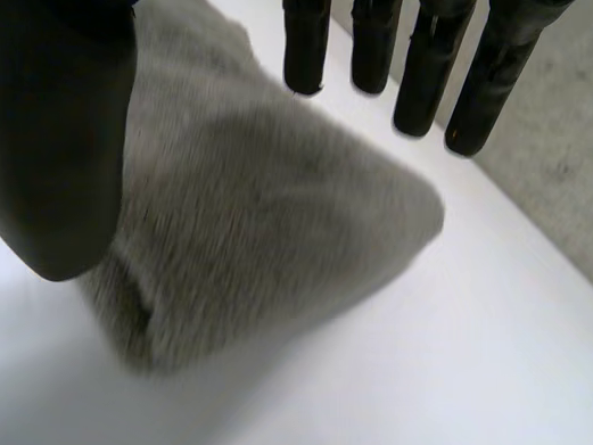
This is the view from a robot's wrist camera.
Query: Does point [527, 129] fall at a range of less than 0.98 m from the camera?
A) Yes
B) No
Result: A) Yes
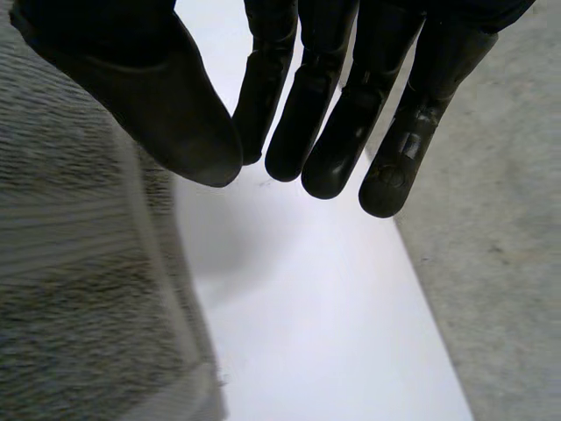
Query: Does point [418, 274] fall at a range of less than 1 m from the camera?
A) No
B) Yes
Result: B) Yes
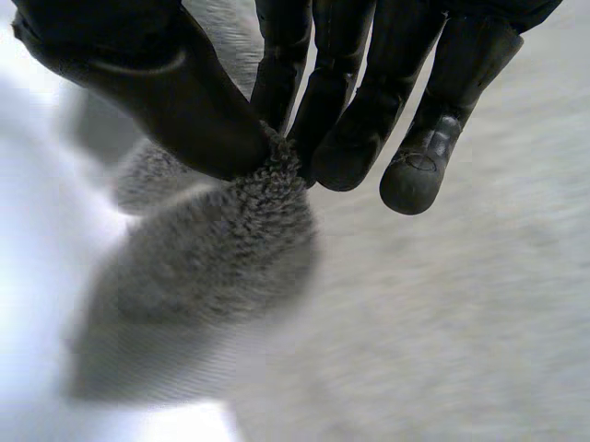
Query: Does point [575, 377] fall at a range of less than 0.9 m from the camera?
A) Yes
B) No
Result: A) Yes
